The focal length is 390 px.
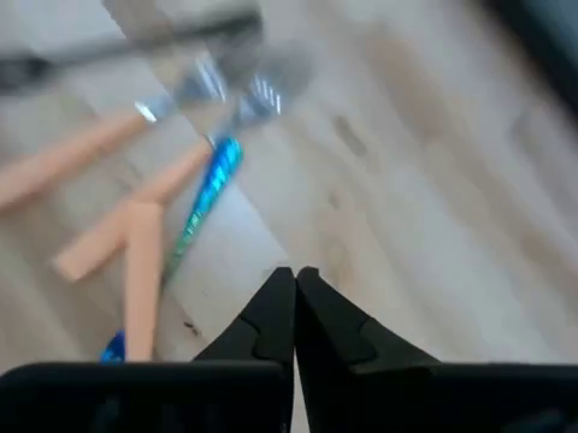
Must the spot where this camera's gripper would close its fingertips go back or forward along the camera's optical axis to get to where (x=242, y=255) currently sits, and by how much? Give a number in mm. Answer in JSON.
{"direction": "forward", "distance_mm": 130}

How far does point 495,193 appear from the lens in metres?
0.281

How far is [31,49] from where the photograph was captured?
0.229 metres

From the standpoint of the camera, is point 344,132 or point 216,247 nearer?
point 216,247

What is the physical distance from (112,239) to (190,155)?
7.0cm

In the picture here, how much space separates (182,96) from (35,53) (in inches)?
3.70

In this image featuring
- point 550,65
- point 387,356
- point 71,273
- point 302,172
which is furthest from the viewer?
point 550,65

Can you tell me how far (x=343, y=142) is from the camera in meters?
0.263

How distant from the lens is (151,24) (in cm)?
24.6

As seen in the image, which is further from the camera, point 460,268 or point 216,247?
point 460,268

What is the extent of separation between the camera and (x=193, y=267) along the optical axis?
232mm

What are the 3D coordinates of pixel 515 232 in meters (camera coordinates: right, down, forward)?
(0.154, 0.011, 0.280)

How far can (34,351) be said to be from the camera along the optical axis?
0.207m

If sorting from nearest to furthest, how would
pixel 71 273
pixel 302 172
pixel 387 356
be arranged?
pixel 387 356 → pixel 71 273 → pixel 302 172

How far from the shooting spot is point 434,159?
0.275 metres

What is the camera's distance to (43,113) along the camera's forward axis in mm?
225

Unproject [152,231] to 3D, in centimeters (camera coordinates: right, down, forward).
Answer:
(-8.2, 0.9, 22.9)

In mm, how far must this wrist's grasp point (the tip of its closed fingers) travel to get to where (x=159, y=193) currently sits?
152

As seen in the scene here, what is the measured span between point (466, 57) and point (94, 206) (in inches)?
10.77

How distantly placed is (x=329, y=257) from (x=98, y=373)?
22.1 cm

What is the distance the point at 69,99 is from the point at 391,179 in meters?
0.212

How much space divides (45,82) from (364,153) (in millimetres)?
207

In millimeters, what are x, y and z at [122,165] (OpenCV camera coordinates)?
(-102, -31, 231)

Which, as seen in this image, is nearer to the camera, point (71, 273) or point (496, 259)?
point (71, 273)

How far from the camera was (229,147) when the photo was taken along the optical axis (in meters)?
0.246

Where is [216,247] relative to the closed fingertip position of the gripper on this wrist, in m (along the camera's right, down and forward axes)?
(-0.046, 0.000, 0.127)

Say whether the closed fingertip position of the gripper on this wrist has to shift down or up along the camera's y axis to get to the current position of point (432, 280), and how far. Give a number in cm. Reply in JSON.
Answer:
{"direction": "down", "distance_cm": 2.3}
